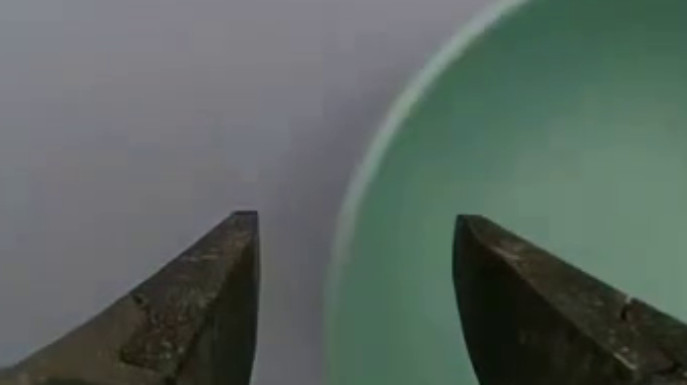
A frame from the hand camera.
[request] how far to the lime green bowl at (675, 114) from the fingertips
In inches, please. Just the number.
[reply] 4.1
